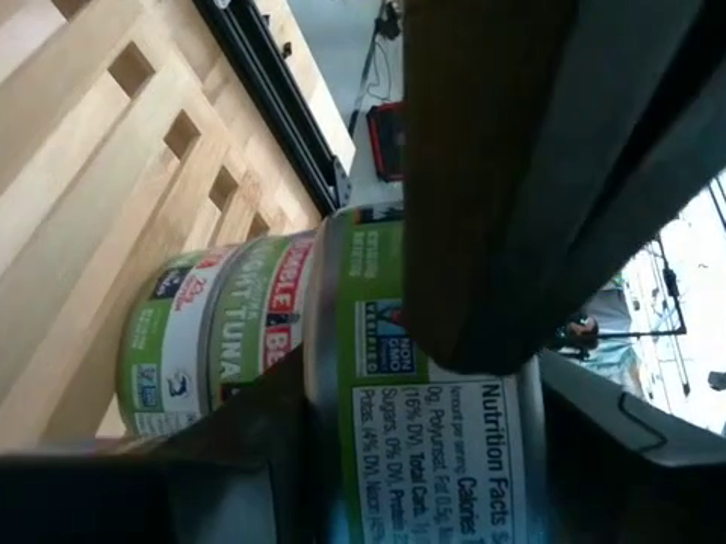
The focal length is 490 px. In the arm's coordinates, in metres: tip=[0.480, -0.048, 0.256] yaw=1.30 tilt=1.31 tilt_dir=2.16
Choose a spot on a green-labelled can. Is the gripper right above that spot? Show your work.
Green-labelled can: at (424, 395)
Where the gripper would land: (171, 382)
Offset right in the image: about -0.029 m (as if seen from straight overhead; perspective puts the point's pixel right of the landing spot)
Offset up in the image: about -0.015 m
Image right, in the arm's axes = (cos(yaw), sin(yaw)) = (cos(1.30), sin(1.30)) = (0.267, 0.964)
Image up, in the arm's axes = (-sin(yaw), cos(yaw)) = (-0.964, 0.267)
Move = offset right * image right + offset up * image up = -0.029 * (0.267, 0.964) + (-0.015) * (-0.964, 0.267) = (0.007, -0.032) m
Goal = tip + move = (0.480, -0.048) + (0.007, -0.032) = (0.487, -0.080) m
Distance to move = sqrt(0.007^2 + (-0.032)^2) = 0.033 m
Lined up (within 0.02 m)? 0.033 >= 0.02, so no
